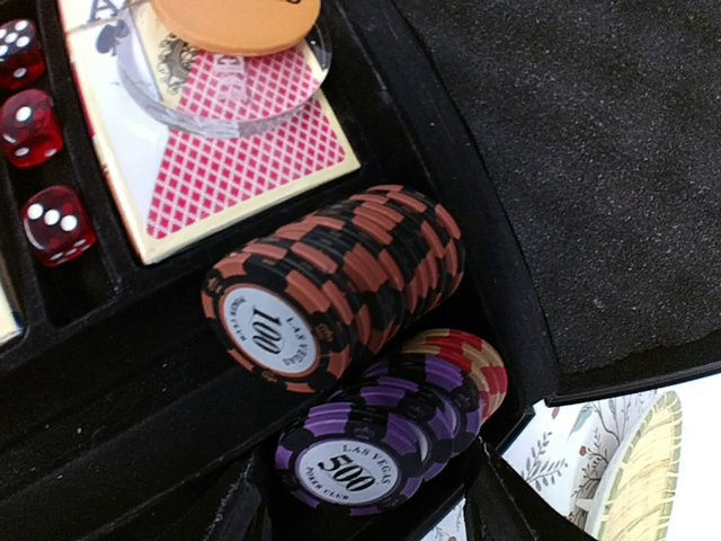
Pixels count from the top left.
[request] To get my fingers lined up with the orange disc, which way and how far do I move sideways? Measure in millimeters.
[reply] 36 left
[request] Teleop check — nudging the hand 20 mm forward, would it still be short of the orange disc?
[reply] yep
